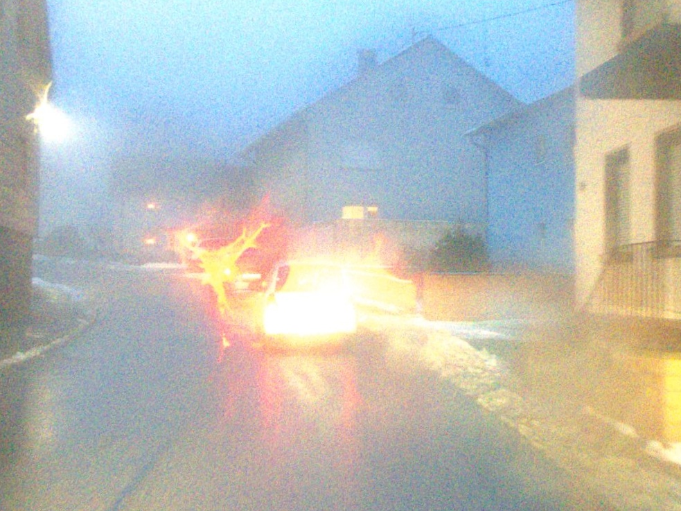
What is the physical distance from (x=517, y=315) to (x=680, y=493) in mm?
18679

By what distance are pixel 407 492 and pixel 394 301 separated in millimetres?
22283

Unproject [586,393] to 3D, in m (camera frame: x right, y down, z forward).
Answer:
(2.80, 1.50, 12.61)

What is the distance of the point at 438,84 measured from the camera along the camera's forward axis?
49973mm

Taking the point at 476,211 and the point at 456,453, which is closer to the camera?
the point at 456,453

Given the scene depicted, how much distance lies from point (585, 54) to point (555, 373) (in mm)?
4349

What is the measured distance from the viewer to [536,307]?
25803mm

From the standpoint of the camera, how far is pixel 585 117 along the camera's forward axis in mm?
15568

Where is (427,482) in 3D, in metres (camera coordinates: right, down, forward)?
(0.61, 1.52, 7.81)

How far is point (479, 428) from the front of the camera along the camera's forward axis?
33.4 ft

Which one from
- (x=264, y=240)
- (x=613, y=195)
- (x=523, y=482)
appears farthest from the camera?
(x=264, y=240)

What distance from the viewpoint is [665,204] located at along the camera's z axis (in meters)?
12.8

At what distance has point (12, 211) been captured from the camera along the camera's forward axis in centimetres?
2283

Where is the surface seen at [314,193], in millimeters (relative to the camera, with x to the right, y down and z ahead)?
(-1083, -2584, 48493)

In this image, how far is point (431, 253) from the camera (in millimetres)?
41045

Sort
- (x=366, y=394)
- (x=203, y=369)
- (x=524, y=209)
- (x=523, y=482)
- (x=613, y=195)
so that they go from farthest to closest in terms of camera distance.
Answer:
(x=524, y=209) → (x=366, y=394) → (x=203, y=369) → (x=613, y=195) → (x=523, y=482)

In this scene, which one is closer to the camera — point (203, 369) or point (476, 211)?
point (203, 369)

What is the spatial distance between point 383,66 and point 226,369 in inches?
1383

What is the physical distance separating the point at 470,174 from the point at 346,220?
1157 cm

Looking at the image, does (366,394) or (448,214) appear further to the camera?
(448,214)

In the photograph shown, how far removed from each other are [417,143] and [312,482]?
1668 inches

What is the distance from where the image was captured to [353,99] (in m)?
49.1

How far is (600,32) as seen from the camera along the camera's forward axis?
49.1 ft
